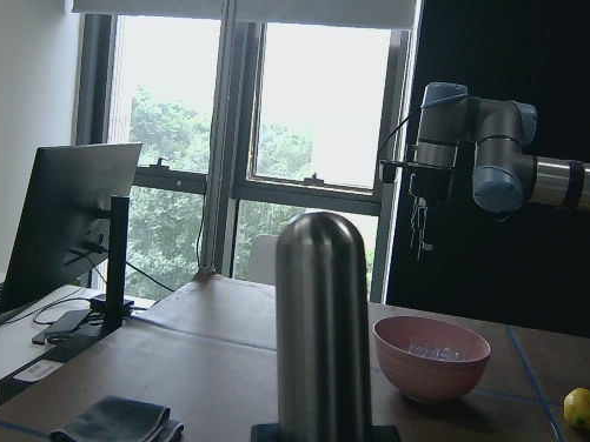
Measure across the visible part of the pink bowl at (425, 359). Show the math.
Actual size ≈ 17.2 cm
Endpoints: (378, 359), (488, 359)
Apparent size = 488 − 378 = 110 px
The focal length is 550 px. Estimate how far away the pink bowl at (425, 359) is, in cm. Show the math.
Depth = focal length × actual size / apparent size = 550 × 17.2 / 110 = 86.0 cm
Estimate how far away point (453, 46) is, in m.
2.313
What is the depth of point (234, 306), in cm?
127.9
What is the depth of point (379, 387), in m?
0.942
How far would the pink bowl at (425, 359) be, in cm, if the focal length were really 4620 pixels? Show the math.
Depth = focal length × actual size / apparent size = 4620 × 17.2 / 110 = 722.4 cm
